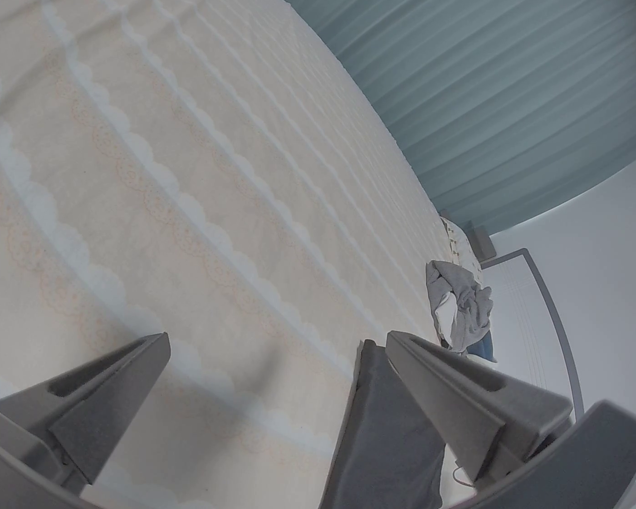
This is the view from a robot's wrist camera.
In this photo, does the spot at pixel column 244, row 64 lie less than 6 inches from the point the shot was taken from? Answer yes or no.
No
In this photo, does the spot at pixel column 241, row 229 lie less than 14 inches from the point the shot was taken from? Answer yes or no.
Yes
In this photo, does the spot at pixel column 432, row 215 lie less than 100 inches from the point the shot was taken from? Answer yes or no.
Yes
